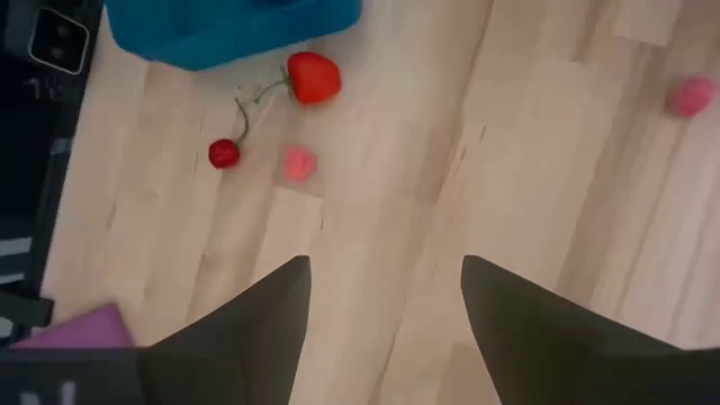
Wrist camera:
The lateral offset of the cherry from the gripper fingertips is 125 mm left.
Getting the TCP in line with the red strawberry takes 46 mm left and 50 mm up.
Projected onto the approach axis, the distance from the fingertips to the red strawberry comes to 200 mm.
